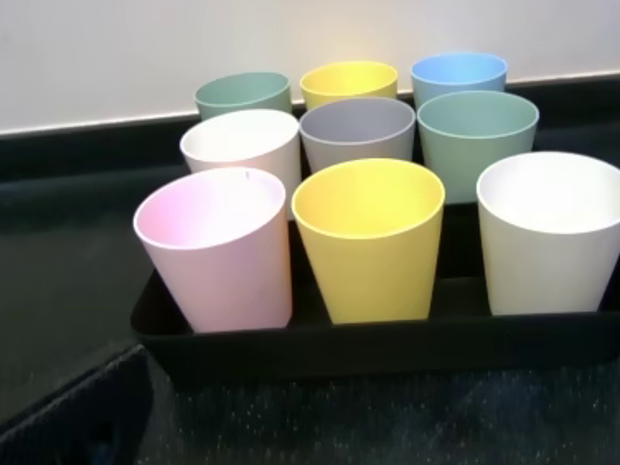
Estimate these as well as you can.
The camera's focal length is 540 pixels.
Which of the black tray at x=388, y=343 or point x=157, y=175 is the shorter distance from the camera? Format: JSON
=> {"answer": "black tray at x=388, y=343"}
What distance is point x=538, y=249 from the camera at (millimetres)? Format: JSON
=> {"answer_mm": 231}
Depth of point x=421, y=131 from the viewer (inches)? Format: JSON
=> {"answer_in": 13.2}
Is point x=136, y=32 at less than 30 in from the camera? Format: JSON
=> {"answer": true}
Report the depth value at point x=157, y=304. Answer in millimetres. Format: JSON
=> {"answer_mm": 308}
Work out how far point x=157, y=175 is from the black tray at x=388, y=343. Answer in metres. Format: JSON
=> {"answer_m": 0.308}
